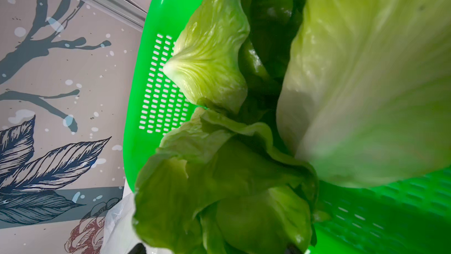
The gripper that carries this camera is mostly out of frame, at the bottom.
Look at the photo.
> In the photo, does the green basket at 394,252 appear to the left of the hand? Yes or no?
no
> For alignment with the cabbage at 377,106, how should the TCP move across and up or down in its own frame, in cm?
right: 6.4 / up: 6.8
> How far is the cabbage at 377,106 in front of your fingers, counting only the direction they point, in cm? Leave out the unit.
1.0
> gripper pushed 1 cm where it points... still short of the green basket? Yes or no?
yes
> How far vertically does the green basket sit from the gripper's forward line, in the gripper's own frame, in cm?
down: 3.8
